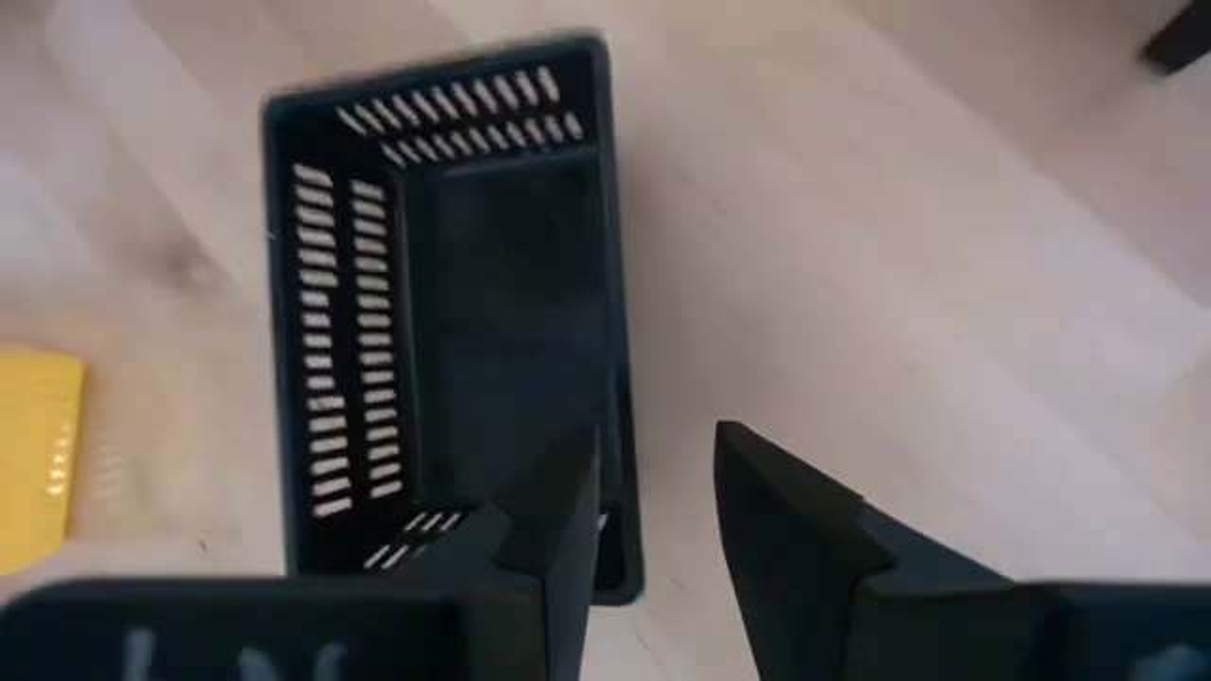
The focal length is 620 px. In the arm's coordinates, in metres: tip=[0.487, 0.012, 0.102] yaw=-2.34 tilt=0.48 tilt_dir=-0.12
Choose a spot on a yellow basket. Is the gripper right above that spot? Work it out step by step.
Yellow basket: pixel (40, 375)
Spot straight below the gripper: (728, 394)
Offset right in the picture ≈ -0.284 m
Offset up in the picture ≈ 0.003 m
Picture right, in the arm's axes = (cos(yaw), sin(yaw)) = (cos(-2.34), sin(-2.34)) = (-0.696, -0.718)
Picture up, in the arm's axes = (-sin(yaw), cos(yaw)) = (0.718, -0.696)
Move = offset right · picture right + offset up · picture up = -0.284 · (-0.696, -0.718) + 0.003 · (0.718, -0.696) = (0.200, 0.202) m
New position = tip + move = (0.487, 0.012) + (0.200, 0.202) = (0.687, 0.214) m
Length of the move = √(0.200² + 0.202²) = 0.284 m
Lined up (within 0.02 m)? 0.284 ≥ 0.02, so no
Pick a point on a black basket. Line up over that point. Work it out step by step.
Black basket: pixel (443, 192)
Spot straight below the gripper: (728, 394)
Offset right in the picture ≈ -0.110 m
Offset up in the picture ≈ 0.077 m
Picture right, in the arm's axes = (cos(yaw), sin(yaw)) = (cos(-2.34), sin(-2.34)) = (-0.696, -0.718)
Picture up, in the arm's axes = (-sin(yaw), cos(yaw)) = (0.718, -0.696)
Move = offset right · picture right + offset up · picture up = -0.110 · (-0.696, -0.718) + 0.077 · (0.718, -0.696) = (0.132, 0.025) m
New position = tip + move = (0.487, 0.012) + (0.132, 0.025) = (0.619, 0.037) m
Length of the move = √(0.132² + 0.025²) = 0.134 m
Lined up before moving (within 0.02 m)? 0.134 ≥ 0.02, so no
